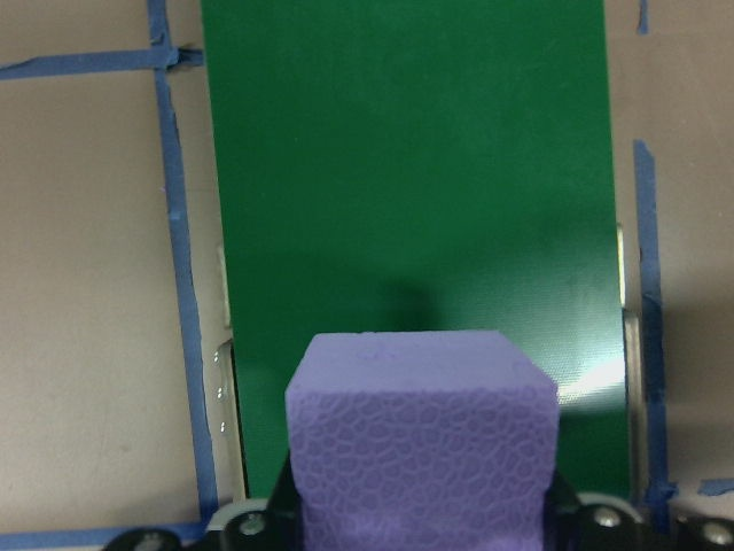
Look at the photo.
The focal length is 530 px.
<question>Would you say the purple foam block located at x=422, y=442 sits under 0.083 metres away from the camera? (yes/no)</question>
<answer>No.</answer>
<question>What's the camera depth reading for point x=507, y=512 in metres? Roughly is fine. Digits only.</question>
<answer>0.12</answer>
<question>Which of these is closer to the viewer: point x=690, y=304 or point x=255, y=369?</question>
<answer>point x=255, y=369</answer>
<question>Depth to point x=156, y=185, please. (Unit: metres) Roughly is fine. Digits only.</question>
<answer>0.27</answer>
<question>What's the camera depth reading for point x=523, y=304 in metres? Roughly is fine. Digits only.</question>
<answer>0.20</answer>
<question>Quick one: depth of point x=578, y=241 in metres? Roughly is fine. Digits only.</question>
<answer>0.20</answer>
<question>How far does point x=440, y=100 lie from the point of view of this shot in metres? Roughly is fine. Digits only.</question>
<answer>0.19</answer>
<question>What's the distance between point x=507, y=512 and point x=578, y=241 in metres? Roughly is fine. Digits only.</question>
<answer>0.11</answer>
